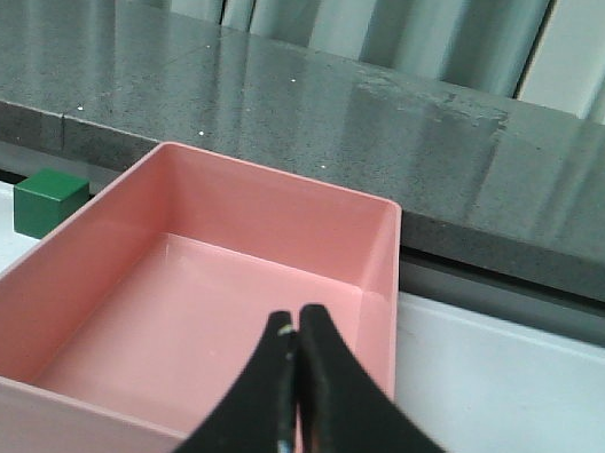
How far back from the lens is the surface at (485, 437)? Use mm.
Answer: 445
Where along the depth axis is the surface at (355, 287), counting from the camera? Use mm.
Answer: 567
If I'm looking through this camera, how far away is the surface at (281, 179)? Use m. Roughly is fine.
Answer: 0.53
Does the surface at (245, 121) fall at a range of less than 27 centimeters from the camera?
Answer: No.
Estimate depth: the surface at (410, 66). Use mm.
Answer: 1000
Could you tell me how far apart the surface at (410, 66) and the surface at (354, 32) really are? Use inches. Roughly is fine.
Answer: 5
